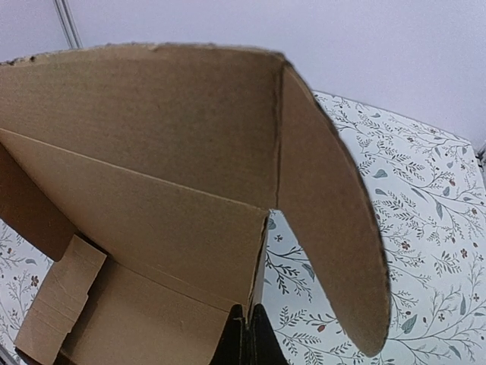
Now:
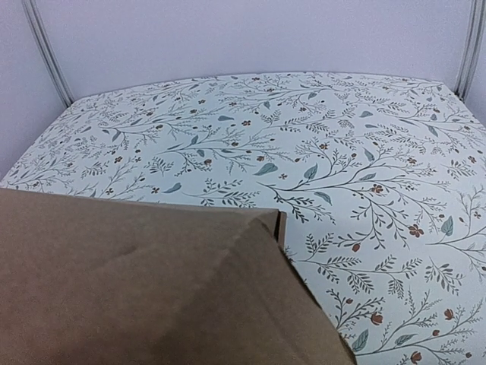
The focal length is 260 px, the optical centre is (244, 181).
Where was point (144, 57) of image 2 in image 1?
[166, 39]
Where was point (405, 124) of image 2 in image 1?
[415, 196]
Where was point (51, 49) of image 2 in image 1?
[68, 10]
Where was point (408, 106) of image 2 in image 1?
[426, 170]
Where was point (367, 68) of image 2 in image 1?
[398, 109]
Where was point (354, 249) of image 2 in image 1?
[318, 329]
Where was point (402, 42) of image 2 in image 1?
[444, 93]
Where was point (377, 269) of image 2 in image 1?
[331, 351]
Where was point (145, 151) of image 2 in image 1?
hidden
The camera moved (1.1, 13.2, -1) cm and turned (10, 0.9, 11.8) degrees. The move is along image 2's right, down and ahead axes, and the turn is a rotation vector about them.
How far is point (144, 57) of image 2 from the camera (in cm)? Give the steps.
Same point in image 1: (166, 39)
Lens distortion: too large to triangulate
Depth by eye ≈ 61.0 cm
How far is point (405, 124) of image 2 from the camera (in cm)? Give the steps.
Same point in image 1: (415, 196)
Lens distortion: too large to triangulate
Depth by eye ≈ 39.1 cm
